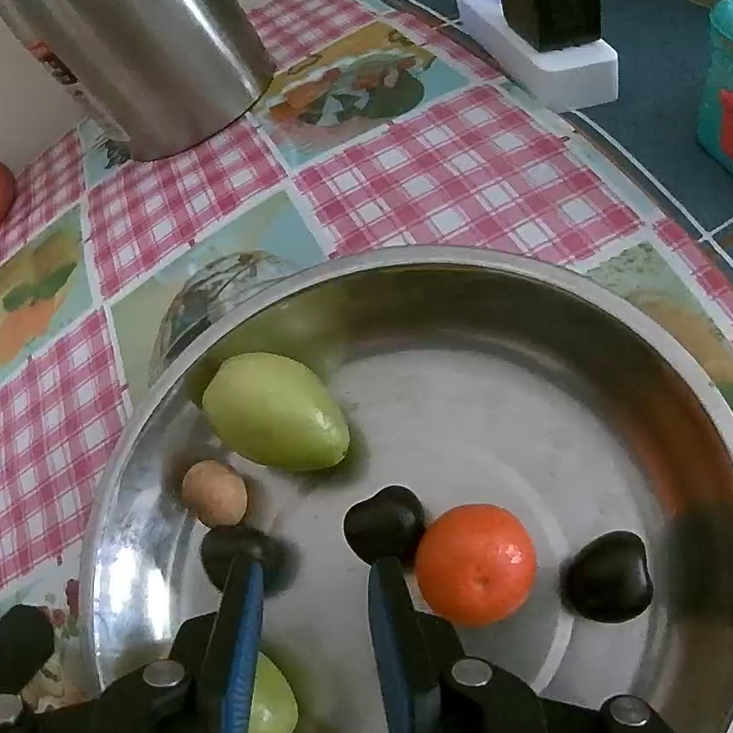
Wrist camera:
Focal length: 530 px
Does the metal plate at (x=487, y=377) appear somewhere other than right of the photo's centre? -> No
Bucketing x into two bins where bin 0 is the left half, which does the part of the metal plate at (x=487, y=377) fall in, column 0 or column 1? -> Column 1
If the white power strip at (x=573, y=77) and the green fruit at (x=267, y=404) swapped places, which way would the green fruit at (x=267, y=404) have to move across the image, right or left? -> Right
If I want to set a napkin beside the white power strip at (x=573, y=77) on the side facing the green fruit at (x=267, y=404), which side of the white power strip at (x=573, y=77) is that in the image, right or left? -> Left
